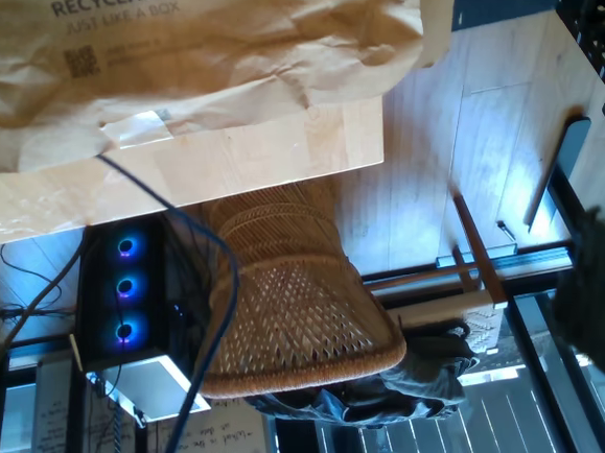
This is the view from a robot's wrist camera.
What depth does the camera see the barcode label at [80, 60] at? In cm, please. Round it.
51cm
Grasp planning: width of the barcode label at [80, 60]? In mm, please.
23mm
